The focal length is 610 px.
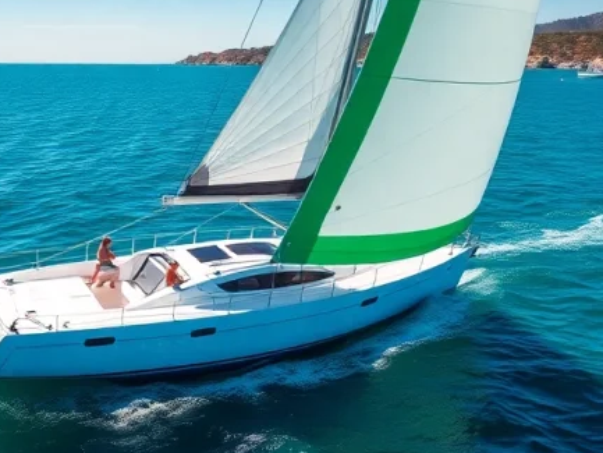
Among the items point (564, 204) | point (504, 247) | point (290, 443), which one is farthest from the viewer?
point (564, 204)

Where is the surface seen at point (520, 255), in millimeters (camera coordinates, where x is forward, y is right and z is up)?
(25166, 8409, -1221)

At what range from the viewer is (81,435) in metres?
12.4

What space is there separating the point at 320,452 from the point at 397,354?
490cm

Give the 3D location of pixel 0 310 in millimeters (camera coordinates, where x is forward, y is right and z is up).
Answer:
(14186, -7384, -2043)

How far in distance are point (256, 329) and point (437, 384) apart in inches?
189

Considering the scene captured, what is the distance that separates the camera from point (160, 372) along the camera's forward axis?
1458 centimetres

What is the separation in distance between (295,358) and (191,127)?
159ft

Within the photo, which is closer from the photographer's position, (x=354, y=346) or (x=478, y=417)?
(x=478, y=417)

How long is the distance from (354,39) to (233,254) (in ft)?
21.3

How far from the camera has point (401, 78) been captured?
572 inches

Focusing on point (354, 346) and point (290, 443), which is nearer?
point (290, 443)

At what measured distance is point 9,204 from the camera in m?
29.3

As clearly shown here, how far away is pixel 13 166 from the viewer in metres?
38.9

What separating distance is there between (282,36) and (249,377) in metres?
9.13

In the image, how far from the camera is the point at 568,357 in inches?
693

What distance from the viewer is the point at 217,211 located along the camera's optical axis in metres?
32.1

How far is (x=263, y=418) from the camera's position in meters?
13.8

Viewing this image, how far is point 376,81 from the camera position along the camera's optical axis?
14.4 meters

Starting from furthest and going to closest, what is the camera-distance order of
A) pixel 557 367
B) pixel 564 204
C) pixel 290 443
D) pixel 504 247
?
pixel 564 204, pixel 504 247, pixel 557 367, pixel 290 443

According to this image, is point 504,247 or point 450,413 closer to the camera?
point 450,413

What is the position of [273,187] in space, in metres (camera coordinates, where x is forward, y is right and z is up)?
(17.77, -0.89, 1.09)

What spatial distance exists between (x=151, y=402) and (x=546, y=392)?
979cm
